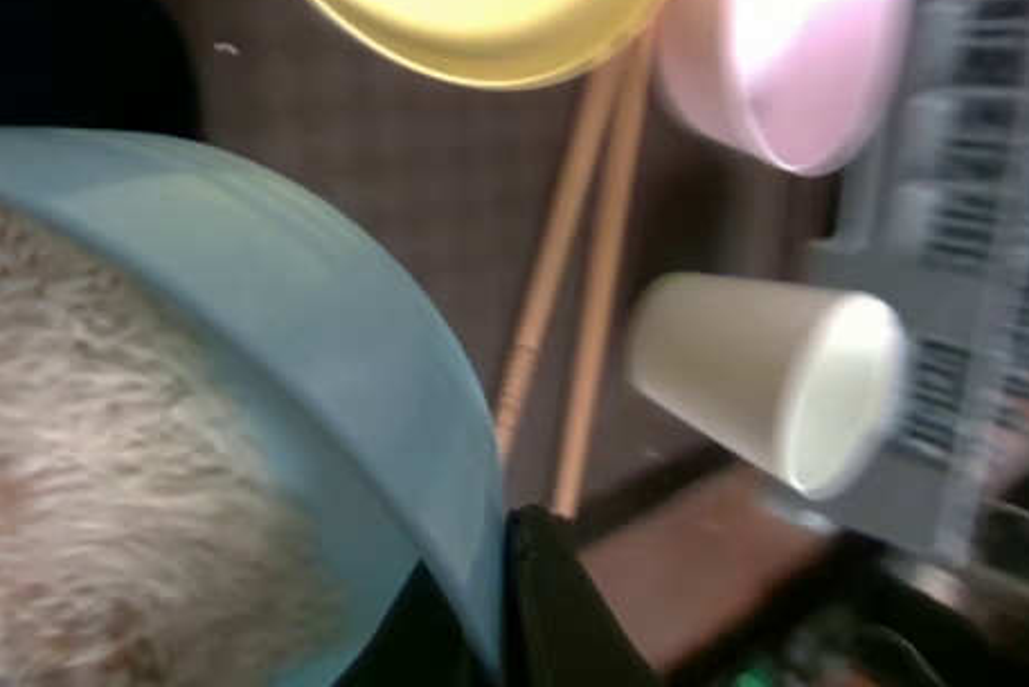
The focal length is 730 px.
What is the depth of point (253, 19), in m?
0.19
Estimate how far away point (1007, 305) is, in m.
0.31
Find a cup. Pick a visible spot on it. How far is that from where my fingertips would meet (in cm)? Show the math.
Where the fingertips would meet: at (481, 542), depth ~ 9.5 cm
Cup: at (766, 359), depth ~ 25.6 cm
Ahead = object depth - fingertip depth = 25.6 - 9.5 = 16.1 cm
Right of the fingertips ~ 9.8 cm
Down from the fingertips ~ -0.7 cm
Total distance = sqrt(ahead**2 + right**2 + down**2) = sqrt(16.1**2 + 9.8**2 + (-0.7)**2) = 18.9 cm
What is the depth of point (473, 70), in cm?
22.5
